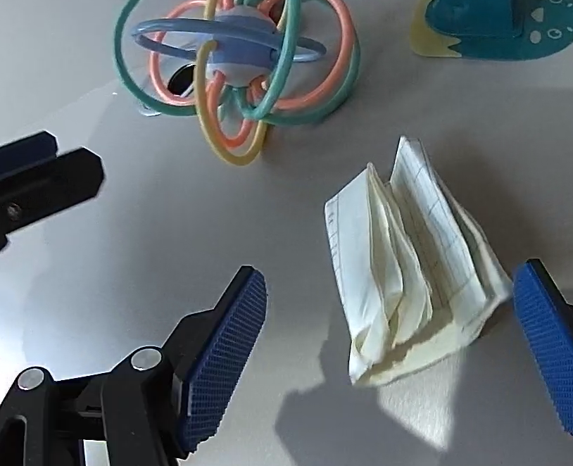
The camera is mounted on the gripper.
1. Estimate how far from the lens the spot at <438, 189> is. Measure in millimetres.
Approximately 138 millimetres.
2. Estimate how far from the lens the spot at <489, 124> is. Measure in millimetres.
Approximately 170 millimetres.
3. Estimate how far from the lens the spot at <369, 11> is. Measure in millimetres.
Approximately 234 millimetres.
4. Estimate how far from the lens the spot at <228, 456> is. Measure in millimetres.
Approximately 166 millimetres.
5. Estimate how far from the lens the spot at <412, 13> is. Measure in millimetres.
Approximately 218 millimetres.
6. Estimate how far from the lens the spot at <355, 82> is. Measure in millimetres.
Approximately 209 millimetres.
